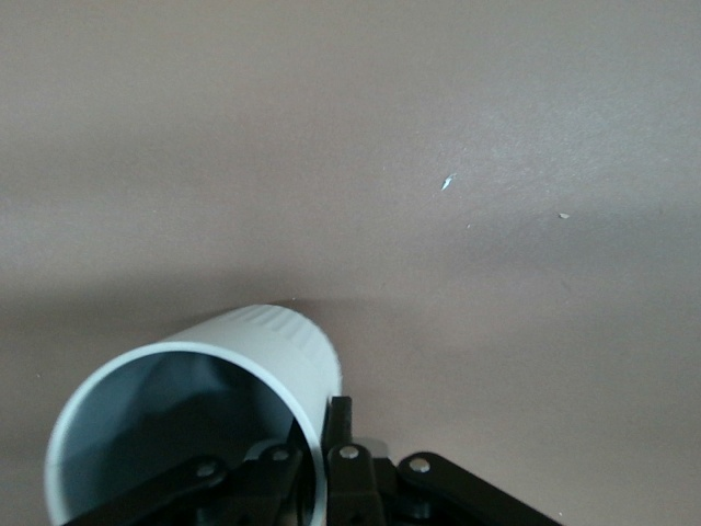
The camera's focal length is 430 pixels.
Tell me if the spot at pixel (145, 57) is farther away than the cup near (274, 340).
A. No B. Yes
B. Yes
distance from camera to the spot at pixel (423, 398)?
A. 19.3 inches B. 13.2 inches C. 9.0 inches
C. 9.0 inches
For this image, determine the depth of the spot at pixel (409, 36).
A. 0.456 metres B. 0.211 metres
B. 0.211 metres
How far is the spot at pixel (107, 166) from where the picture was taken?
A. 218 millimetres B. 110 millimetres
A. 218 millimetres
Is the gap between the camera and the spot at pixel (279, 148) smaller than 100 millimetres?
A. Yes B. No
B. No
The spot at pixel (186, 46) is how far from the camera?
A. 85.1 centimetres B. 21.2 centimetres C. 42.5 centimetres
B. 21.2 centimetres
